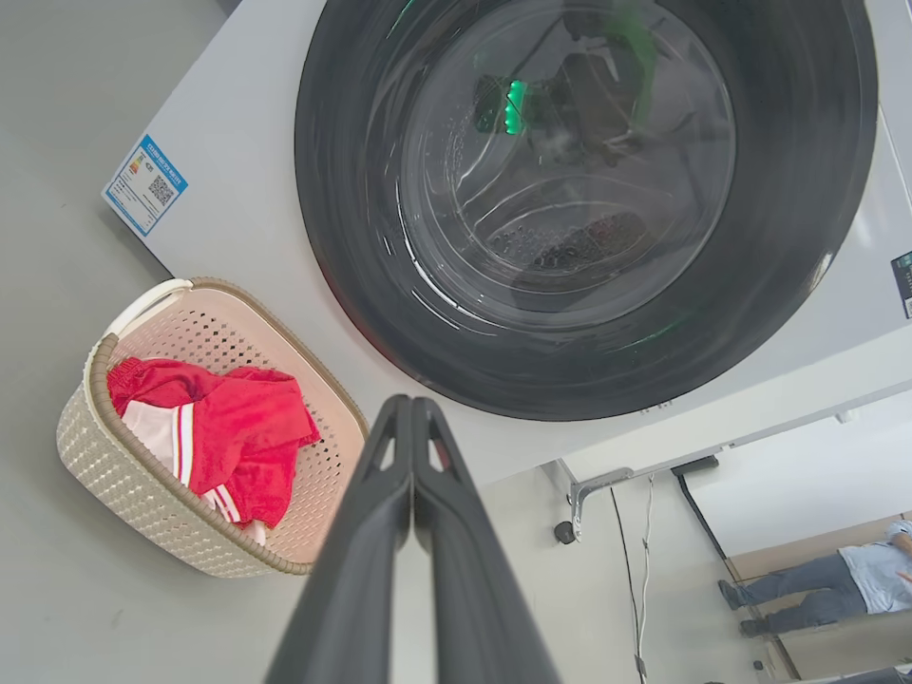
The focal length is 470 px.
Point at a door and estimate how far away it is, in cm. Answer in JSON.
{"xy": [590, 200], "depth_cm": 47.1}
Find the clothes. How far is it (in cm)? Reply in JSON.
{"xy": [210, 438], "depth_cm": 43.5}
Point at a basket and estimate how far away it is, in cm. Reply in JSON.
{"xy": [124, 484], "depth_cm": 36.8}
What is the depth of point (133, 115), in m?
0.61
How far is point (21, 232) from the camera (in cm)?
43.1
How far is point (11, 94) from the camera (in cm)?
47.4
